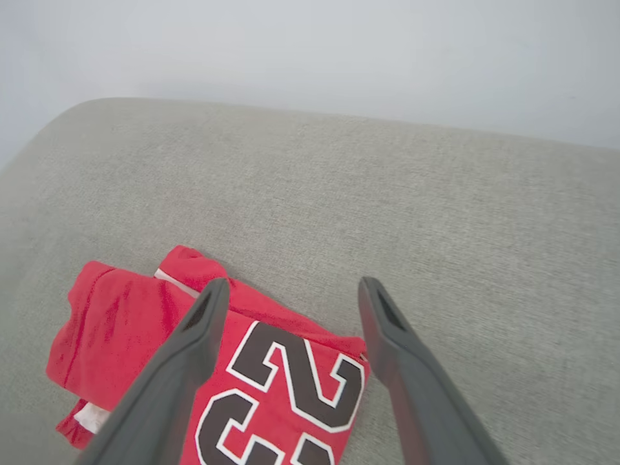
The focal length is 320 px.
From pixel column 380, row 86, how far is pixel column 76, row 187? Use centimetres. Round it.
46 cm
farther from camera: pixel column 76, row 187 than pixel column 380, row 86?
no
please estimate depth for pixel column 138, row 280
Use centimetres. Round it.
23 cm
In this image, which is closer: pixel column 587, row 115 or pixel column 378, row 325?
pixel column 378, row 325
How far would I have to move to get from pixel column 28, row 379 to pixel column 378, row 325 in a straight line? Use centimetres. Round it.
36 cm
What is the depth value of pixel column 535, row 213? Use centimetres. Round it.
27 cm
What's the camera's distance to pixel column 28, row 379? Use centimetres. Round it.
28 cm
